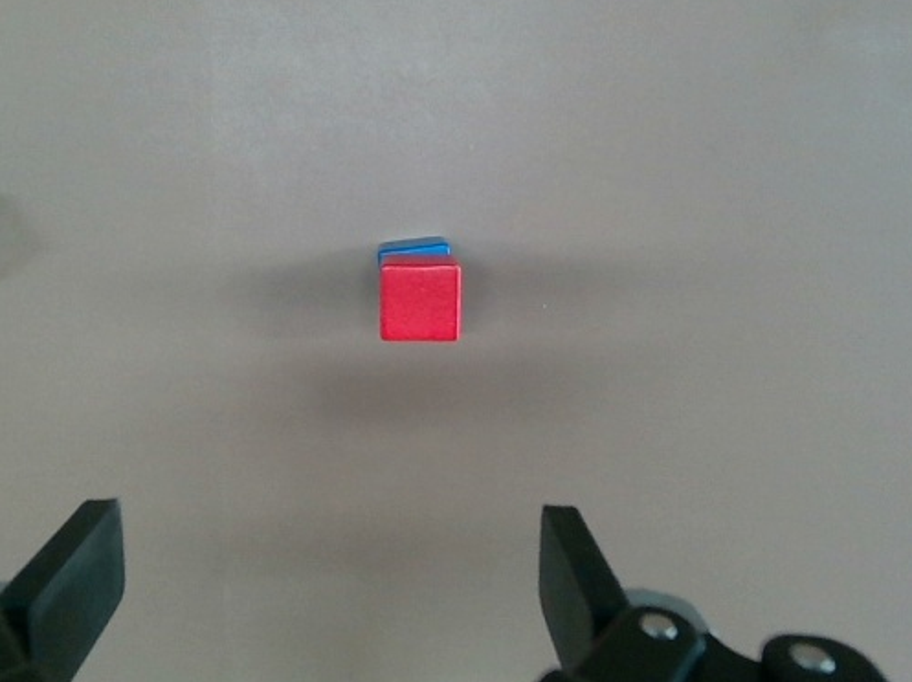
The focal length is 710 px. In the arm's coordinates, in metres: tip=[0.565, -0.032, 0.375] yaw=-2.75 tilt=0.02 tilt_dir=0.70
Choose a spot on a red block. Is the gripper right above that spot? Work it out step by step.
Red block: pixel (421, 299)
Going straight down, the gripper lands at: (374, 279)
Error right in the image ≈ 0.031 m
Error up in the image ≈ 0.001 m
Image right, in the arm's axes = (cos(yaw), sin(yaw)) = (cos(-2.75), sin(-2.75)) = (-0.924, -0.382)
Image up, in the arm's axes = (-sin(yaw), cos(yaw)) = (0.382, -0.924)
Move = error right * image right + error up * image up = 0.031 * (-0.924, -0.382) + 0.001 * (0.382, -0.924) = (-0.028, -0.013) m
New position = tip + move = (0.565, -0.032) + (-0.028, -0.013) = (0.537, -0.045) m
Length of the move = sqrt((-0.028)^2 + (-0.013)^2) = 0.031 m
Lined up (within 0.02 m)? 0.031 >= 0.02, so no
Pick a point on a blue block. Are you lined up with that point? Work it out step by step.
Blue block: pixel (415, 246)
Going straight down, the gripper lands at: (374, 279)
Error right in the image ≈ 0.030 m
Error up in the image ≈ 0.029 m
Image right, in the arm's axes = (cos(yaw), sin(yaw)) = (cos(-2.75), sin(-2.75)) = (-0.924, -0.382)
Image up, in the arm's axes = (-sin(yaw), cos(yaw)) = (0.382, -0.924)
Move = error right * image right + error up * image up = 0.030 * (-0.924, -0.382) + 0.029 * (0.382, -0.924) = (-0.017, -0.038) m
New position = tip + move = (0.565, -0.032) + (-0.017, -0.038) = (0.548, -0.070) m
Length of the move = sqrt((-0.017)^2 + (-0.038)^2) = 0.042 m
Lined up (within 0.02 m)? 0.042 >= 0.02, so no
